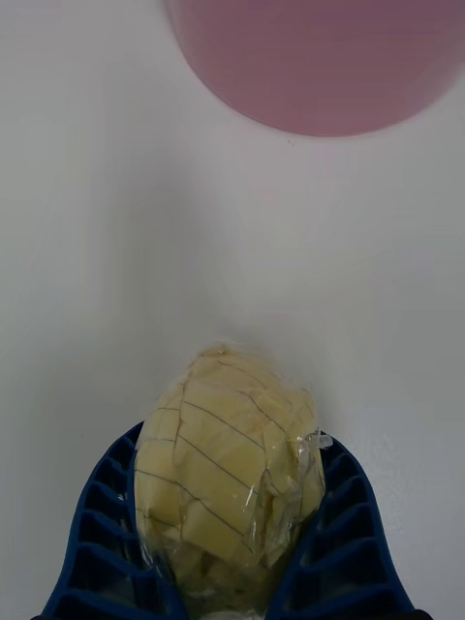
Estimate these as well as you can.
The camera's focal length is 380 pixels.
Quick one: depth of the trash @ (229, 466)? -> around 8.7cm
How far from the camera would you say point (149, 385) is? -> around 15.4cm
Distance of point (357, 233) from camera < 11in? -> yes
